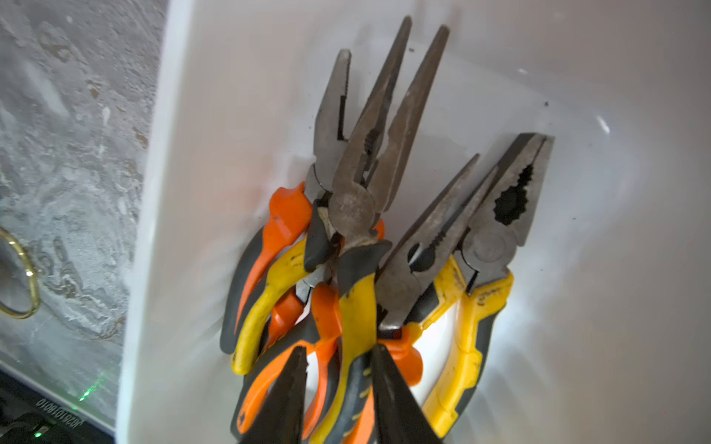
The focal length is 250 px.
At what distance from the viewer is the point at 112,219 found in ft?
0.521

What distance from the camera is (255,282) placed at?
0.102 metres

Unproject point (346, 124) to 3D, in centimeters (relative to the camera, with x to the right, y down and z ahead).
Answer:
(0.2, -4.0, 11.3)

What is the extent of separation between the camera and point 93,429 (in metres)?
0.217

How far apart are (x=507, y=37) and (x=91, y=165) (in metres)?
0.226

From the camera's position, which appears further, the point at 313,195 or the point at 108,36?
the point at 108,36

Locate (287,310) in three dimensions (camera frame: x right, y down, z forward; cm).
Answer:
(-2.2, 3.4, 10.0)

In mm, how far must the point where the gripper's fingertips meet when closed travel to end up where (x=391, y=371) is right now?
24

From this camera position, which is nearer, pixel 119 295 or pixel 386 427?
pixel 386 427

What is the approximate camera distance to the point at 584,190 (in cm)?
10.3

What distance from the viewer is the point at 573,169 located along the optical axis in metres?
0.102

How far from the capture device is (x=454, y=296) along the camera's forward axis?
105 mm

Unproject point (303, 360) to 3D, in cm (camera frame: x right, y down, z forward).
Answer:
(-1.4, 4.6, 8.7)

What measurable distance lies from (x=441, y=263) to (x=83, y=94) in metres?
0.205

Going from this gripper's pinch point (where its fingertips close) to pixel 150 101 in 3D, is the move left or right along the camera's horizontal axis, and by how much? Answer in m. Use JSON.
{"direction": "left", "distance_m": 0.103}

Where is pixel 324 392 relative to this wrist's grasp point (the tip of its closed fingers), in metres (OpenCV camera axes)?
(-0.008, 0.012, 0.001)

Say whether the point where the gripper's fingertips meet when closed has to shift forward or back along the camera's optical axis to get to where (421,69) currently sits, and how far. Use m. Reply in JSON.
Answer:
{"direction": "back", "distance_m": 0.018}

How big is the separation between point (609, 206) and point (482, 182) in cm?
5.7

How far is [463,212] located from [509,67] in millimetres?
57

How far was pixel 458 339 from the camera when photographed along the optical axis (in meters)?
0.117

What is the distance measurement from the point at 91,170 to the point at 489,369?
25.6 cm

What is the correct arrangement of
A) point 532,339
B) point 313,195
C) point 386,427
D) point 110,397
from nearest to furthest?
point 386,427
point 313,195
point 532,339
point 110,397

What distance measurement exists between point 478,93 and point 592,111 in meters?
0.042

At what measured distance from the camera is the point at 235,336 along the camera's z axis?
0.340 feet

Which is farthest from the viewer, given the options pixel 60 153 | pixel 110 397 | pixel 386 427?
pixel 110 397

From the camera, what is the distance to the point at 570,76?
0.094m
